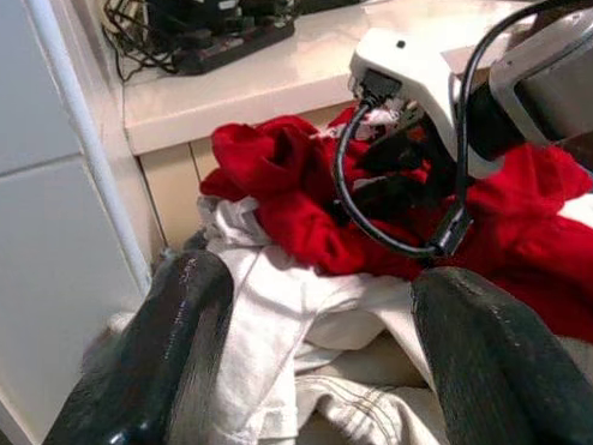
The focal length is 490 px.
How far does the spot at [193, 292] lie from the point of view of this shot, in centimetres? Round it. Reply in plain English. Along the camera's viewing axis, the spot at [193, 292] is 8 centimetres out.
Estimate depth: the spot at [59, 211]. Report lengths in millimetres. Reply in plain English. The range from the camera to the spot at [59, 211] is 308 millimetres.
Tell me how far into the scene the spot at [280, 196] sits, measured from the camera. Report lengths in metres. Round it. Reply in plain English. From the viewpoint of this photo, the spot at [280, 196] is 0.34 metres away.
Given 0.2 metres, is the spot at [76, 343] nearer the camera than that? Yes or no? no
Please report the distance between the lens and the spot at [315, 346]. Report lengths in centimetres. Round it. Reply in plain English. The spot at [315, 346] lies at roughly 30 centimetres from the camera.
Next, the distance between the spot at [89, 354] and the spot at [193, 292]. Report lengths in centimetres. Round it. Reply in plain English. Taking depth into account, the spot at [89, 354] and the spot at [193, 292] are 33 centimetres apart.
